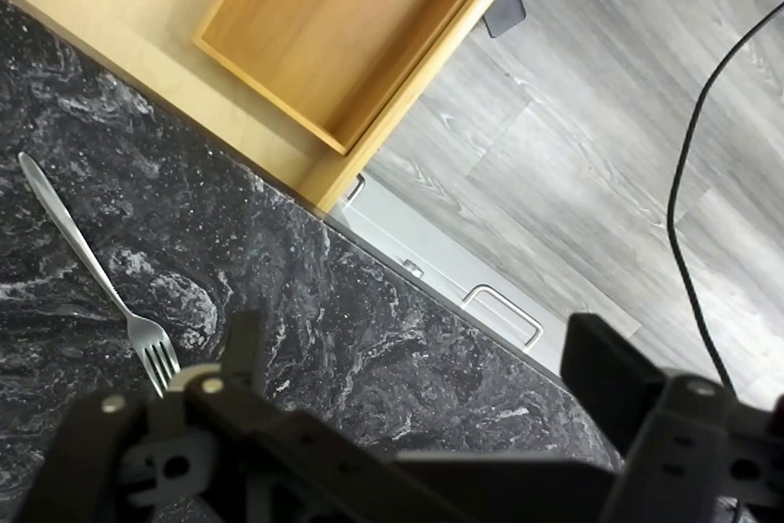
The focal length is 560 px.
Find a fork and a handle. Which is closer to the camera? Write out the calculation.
Fork: pixel (146, 333), depth ≈ 41.5 cm
Handle: pixel (37, 180), depth ≈ 36.0 cm
Comparison: 36.0 < 41.5
Closer: handle
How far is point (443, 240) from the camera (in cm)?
137.0
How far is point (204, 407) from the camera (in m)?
0.11
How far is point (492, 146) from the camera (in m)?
1.32
